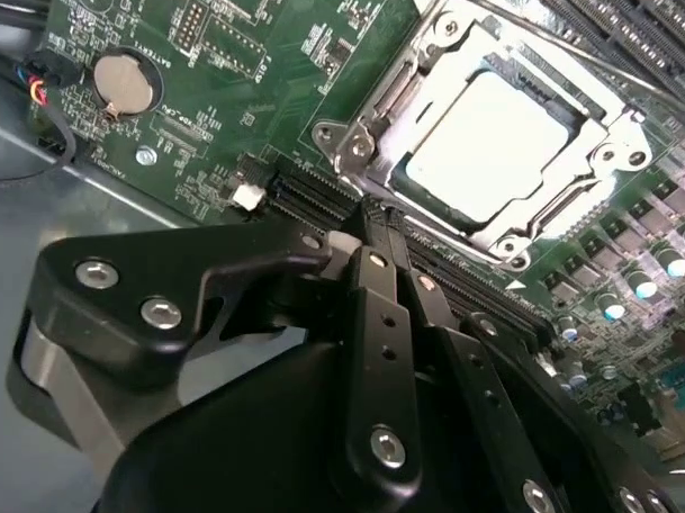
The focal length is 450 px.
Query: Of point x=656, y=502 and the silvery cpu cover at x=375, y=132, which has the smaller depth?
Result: point x=656, y=502
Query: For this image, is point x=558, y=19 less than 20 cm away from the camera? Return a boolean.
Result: True
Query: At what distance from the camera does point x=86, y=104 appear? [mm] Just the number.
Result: 160
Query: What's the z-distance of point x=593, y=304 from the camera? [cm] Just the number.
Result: 19.2
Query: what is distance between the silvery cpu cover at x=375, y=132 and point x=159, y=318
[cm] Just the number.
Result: 10.6
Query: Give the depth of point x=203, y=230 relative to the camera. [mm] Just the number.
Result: 94
